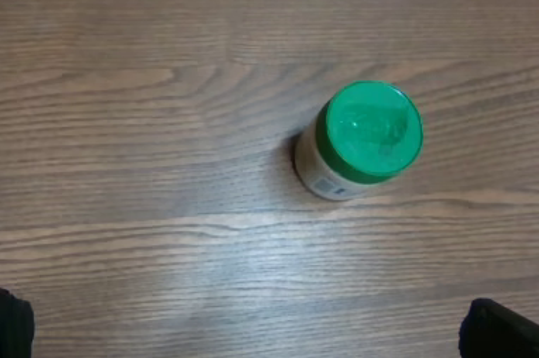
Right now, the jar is 20.9 cm from the gripper tips.
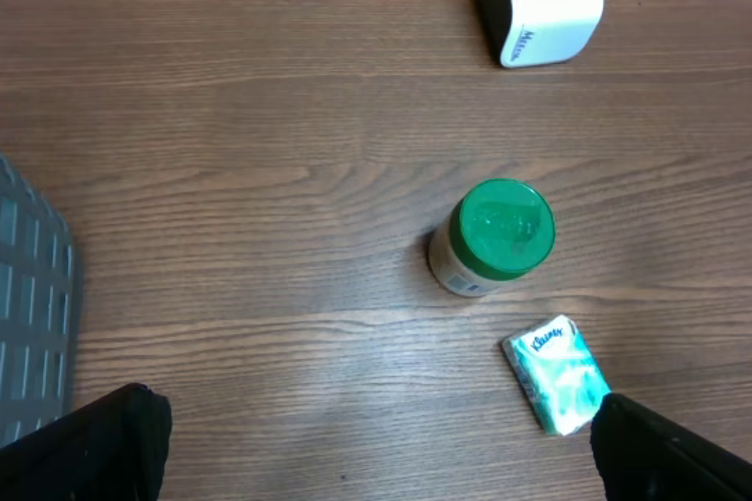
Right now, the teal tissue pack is 26.7 cm from the gripper tips.
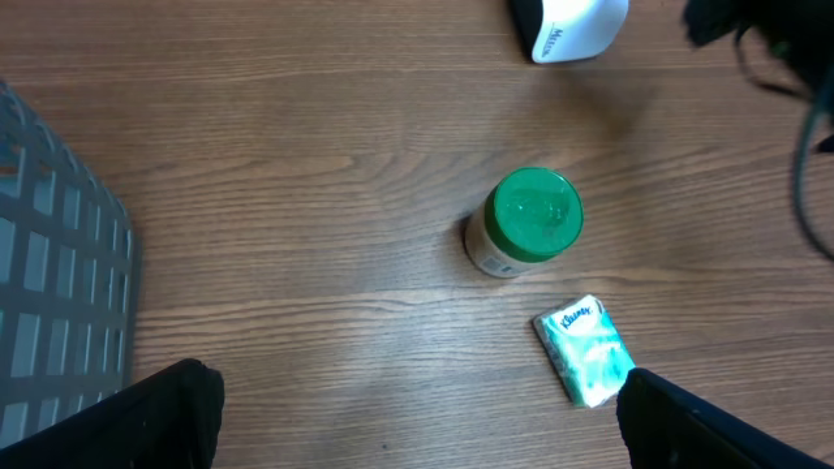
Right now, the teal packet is 26.7 cm from the gripper tips.
